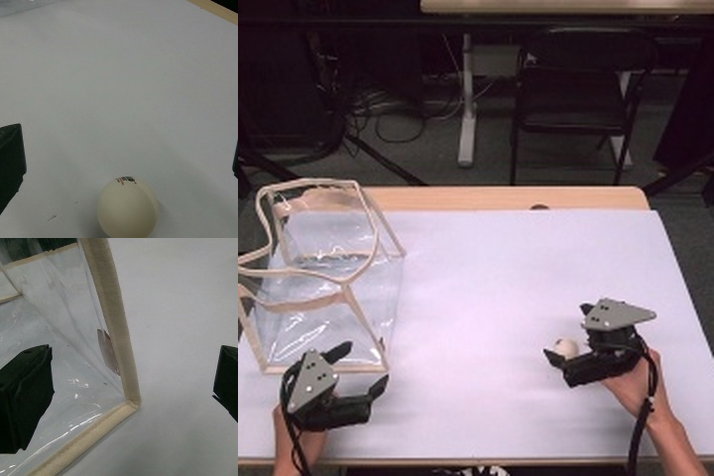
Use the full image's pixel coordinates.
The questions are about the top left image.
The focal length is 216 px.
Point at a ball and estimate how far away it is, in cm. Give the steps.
Pixel: (129, 208)
Edge pixels: (97, 207), (159, 207)
Span in pixels = 159 - 97 = 62 px
Actual span ≈ 3.8 cm
Distance from the camera = focal length · actual span / span in pixels = 216 · 3.8 / 62 = 13.2 cm
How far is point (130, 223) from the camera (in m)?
0.121
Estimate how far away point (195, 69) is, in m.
0.261
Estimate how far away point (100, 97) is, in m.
0.219
